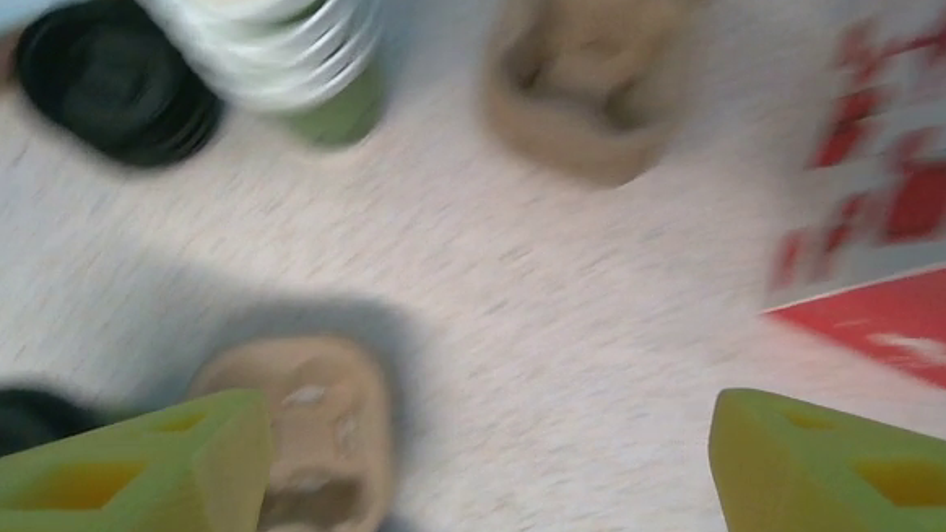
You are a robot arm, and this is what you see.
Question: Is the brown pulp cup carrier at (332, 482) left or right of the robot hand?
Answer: left

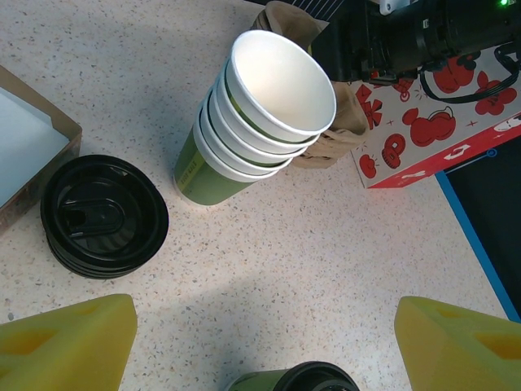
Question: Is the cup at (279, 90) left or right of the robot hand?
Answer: right

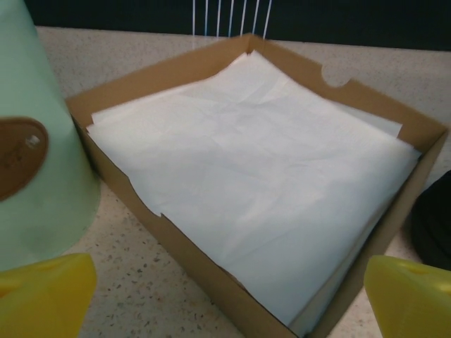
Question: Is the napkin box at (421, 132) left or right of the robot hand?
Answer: right

